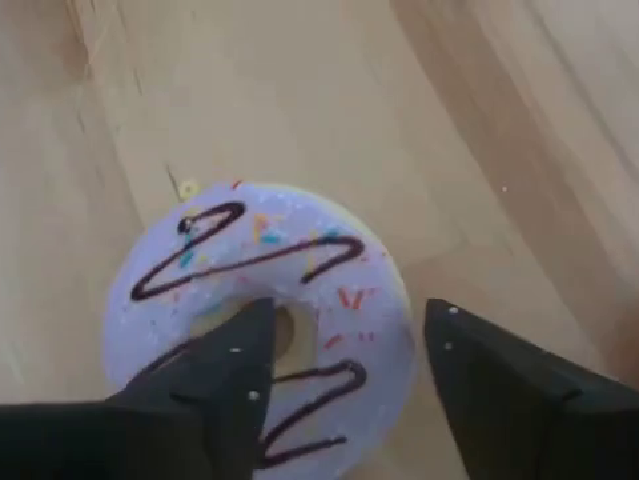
Point (99, 252) and the purple donut at (352, 320) sit about 9 cm from each other.
Point (220, 250) and point (286, 336) sit about 3 cm from each other.
Point (8, 78) and point (164, 228) sit about 10 cm from each other.
Point (491, 364) and point (385, 91) sit about 11 cm from each other.
Along the camera's viewing axis, the purple donut at (352, 320) is 11 cm out.
